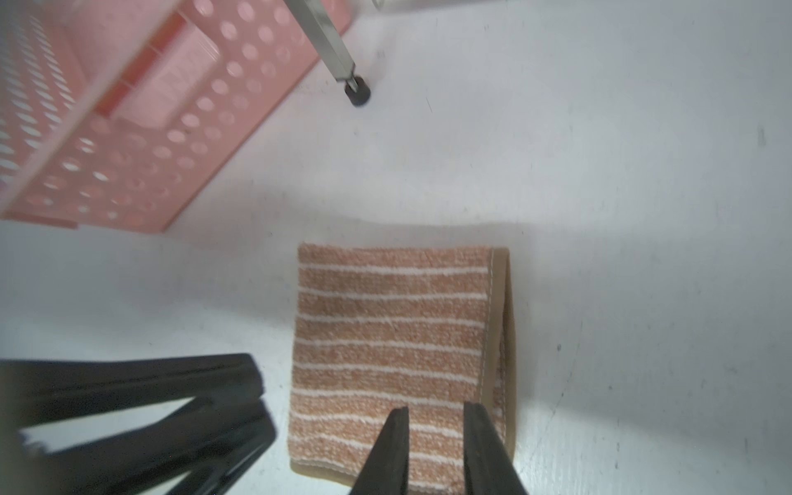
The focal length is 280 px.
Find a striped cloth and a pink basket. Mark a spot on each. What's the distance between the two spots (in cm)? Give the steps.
Striped cloth: pixel (405, 337), depth ≈ 16.3 cm
Pink basket: pixel (141, 85), depth ≈ 15.8 cm
Difference across the image ≈ 20.4 cm
Depth difference = 16.3 - 15.8 = 0.5 cm
Straight-line distance = √(difference across the image² + depth difference²) = √(20.4² + 0.5²) = 20.4 cm
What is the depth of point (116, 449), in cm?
6.1
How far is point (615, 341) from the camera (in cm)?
14.0
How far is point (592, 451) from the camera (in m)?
0.135
